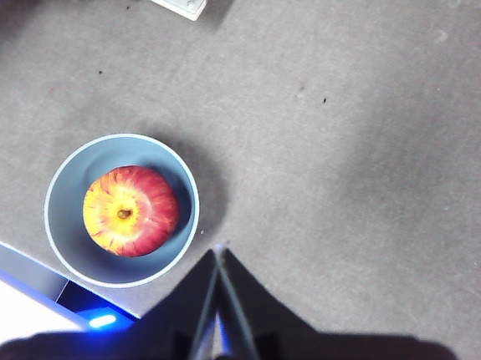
Question: Measure the width of the apple from the image. Measure in mm. Number only.
Answer: 70

Question: Camera-to-blue bowl range? Measure in mm. Number only.
Answer: 323

